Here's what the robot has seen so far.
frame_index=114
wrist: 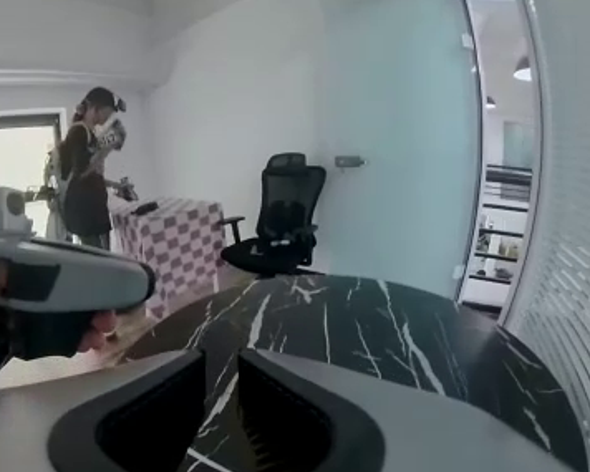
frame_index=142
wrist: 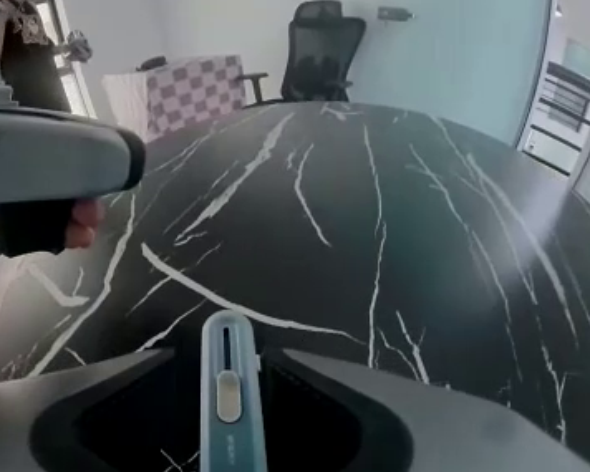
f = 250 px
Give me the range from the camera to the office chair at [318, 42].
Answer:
1.36 metres
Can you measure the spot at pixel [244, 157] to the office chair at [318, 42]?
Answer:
1.53 metres
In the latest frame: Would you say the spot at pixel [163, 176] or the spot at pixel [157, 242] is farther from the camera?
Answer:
the spot at pixel [163, 176]
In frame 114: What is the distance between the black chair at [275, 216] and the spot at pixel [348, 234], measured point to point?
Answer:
0.55 metres
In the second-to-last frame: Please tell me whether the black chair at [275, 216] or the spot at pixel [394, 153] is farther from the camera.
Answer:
the black chair at [275, 216]
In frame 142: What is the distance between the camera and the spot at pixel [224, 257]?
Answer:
0.19 metres
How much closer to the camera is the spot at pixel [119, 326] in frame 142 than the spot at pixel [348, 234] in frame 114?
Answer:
1.73 metres
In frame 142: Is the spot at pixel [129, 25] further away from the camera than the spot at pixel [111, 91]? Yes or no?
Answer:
yes
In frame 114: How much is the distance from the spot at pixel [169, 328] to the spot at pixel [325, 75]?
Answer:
1.82 metres
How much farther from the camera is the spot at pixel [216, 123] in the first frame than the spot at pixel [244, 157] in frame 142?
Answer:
1.80 metres
